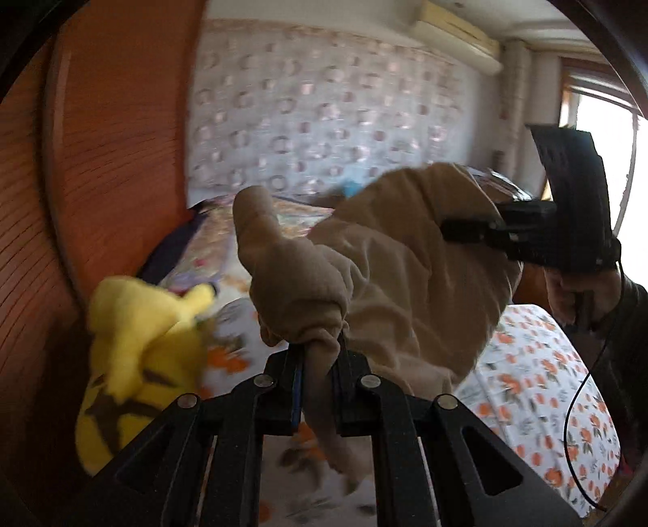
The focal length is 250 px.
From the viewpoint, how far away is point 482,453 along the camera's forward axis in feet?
0.14

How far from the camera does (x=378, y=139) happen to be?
5.632 ft

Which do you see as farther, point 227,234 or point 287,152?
point 287,152

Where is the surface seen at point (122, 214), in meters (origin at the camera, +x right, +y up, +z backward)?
(-0.537, 0.161, -0.523)

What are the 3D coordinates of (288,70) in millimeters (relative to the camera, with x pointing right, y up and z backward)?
(-205, 1439, -1347)

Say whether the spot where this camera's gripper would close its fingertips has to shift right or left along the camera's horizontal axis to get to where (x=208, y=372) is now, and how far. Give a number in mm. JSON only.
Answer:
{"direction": "left", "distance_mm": 105}

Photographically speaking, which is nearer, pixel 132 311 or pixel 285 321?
pixel 285 321

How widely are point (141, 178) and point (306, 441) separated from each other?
2.618 ft

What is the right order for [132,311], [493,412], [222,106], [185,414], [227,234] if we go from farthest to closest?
[222,106] > [227,234] > [132,311] > [493,412] > [185,414]

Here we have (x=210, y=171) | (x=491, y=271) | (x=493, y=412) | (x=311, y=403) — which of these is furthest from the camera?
(x=210, y=171)

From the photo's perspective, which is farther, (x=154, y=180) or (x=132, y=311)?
(x=154, y=180)

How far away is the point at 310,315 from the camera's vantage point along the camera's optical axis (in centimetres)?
8.9

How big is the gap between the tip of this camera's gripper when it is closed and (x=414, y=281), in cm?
6.9

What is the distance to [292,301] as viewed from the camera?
3.49 inches

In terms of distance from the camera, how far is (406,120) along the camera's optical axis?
161.7 cm

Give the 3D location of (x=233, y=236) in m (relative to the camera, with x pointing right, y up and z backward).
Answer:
(-0.313, 0.134, -0.890)

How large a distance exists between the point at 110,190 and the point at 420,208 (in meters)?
0.68

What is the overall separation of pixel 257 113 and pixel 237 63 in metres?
0.45

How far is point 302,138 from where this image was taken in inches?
65.60

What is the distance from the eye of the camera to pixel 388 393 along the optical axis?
65 mm

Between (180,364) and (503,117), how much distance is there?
2694mm

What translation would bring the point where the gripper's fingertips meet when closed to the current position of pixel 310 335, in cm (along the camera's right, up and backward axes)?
(-0.3, 1.2, 4.2)

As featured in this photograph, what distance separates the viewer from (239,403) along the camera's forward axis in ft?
0.20

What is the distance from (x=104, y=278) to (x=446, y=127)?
7.729 feet

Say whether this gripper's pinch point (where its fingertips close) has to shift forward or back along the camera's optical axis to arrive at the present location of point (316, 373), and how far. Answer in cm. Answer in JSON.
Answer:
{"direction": "back", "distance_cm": 4.4}

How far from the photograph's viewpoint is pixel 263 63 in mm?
1290

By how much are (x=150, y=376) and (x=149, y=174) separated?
2.195 feet
